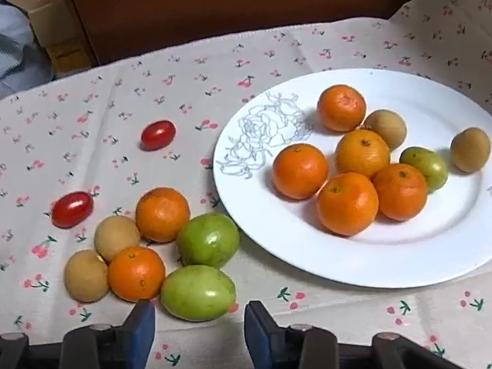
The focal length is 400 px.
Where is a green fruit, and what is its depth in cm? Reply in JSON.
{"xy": [196, 294], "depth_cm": 18.5}
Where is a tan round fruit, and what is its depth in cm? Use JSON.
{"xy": [116, 233], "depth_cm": 22.4}
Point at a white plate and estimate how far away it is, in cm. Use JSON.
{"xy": [465, 224], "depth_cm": 18.4}
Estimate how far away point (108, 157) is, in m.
0.308
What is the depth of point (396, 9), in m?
0.370
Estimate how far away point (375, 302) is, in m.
0.177
